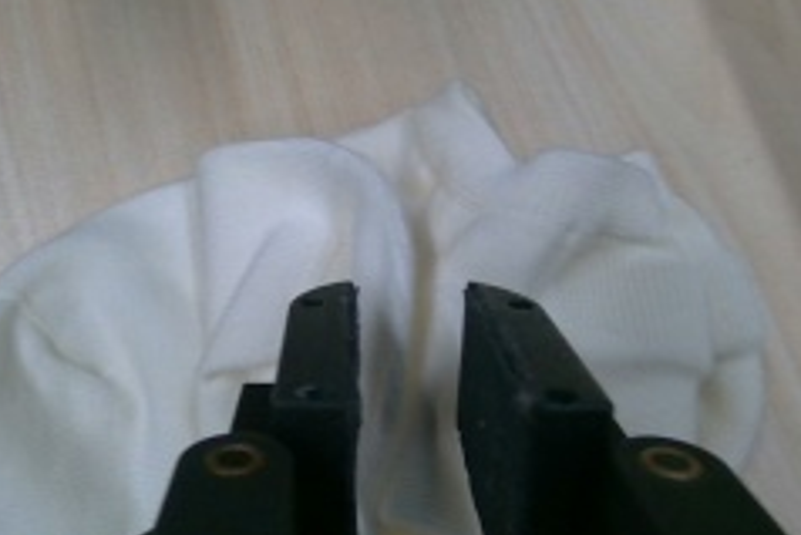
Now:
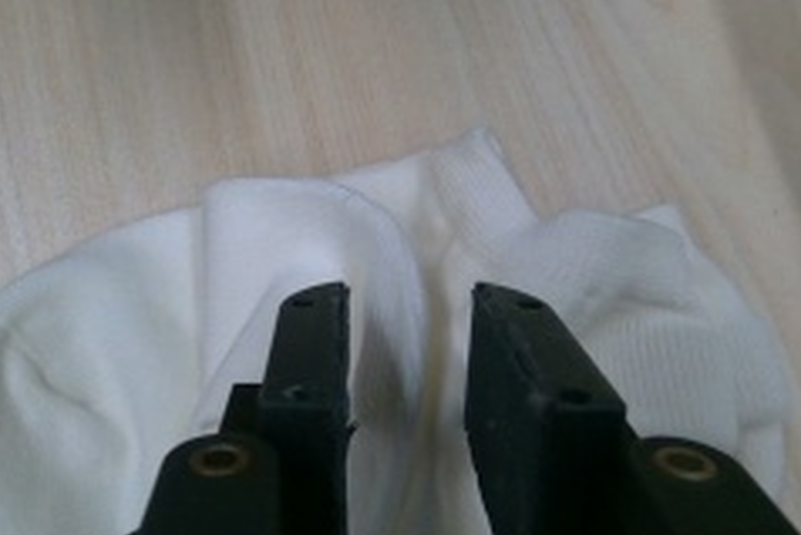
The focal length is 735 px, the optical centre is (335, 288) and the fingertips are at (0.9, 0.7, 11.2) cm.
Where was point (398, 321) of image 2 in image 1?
[385, 272]
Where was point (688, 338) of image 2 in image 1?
[664, 271]
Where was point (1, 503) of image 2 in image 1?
[20, 463]
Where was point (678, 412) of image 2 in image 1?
[655, 342]
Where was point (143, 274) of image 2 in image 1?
[142, 243]
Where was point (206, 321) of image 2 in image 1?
[206, 281]
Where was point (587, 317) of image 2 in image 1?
[567, 252]
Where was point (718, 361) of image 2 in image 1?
[693, 293]
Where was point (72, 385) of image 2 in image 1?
[81, 353]
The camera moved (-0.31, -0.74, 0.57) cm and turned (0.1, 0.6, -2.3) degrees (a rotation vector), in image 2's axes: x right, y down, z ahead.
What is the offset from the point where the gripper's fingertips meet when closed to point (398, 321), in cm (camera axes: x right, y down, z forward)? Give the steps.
In image 1: (385, 272)
Lens distortion: small
With the camera's turn undone = (385, 272) rotated by (-0.1, -0.6, 2.3) degrees = (378, 275)
Shift in y = 275 - 321 = -46 px
Pixels from centre = 275 - 288 = -13 px
Depth = (focal length * move down - pixels from centre * move ahead) / shift = (735 * (-0.74) - (-13) * 0.57) / (-46) = (-543.9 - (-7.41)) / (-46) = -536.49 / (-46) = 11.7 cm
Right of the camera = (x - centre x) * depth / focal length = (398 - 335) * 11.7 / 735 = 1.0 cm
Down from the camera = (y - centre y) * depth / focal length = (321 - 288) * 11.7 / 735 = 0.5 cm
From the fingertips = (right, down, depth) - fingertips = (1.0, 0.5, 11.7) - (0.9, 0.7, 11.2) = (0.1, -0.2, 0.5) cm
Between the fingers? yes
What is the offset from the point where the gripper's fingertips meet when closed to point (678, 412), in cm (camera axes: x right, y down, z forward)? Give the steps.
In image 1: (655, 342)
Lens distortion: small
With the camera's turn undone = (655, 342) rotated by (-0.1, -0.6, 2.3) degrees = (643, 356)
Shift in y = 356 - 412 = -56 px
Pixels from centre = 356 - 288 = 68 px
Depth = (focal length * move down - pixels from centre * move ahead) / shift = (735 * (-0.74) - 68 * 0.57) / (-56) = (-543.9 - 38.76) / (-56) = -582.66 / (-56) = 10.4 cm
Right of the camera = (x - centre x) * depth / focal length = (678 - 335) * 10.4 / 735 = 4.9 cm
Down from the camera = (y - centre y) * depth / focal length = (412 - 288) * 10.4 / 735 = 1.8 cm
From the fingertips = (right, down, depth) - fingertips = (4.9, 1.8, 10.4) - (0.9, 0.7, 11.2) = (4.0, 1.1, -0.8) cm
Between the fingers? maybe
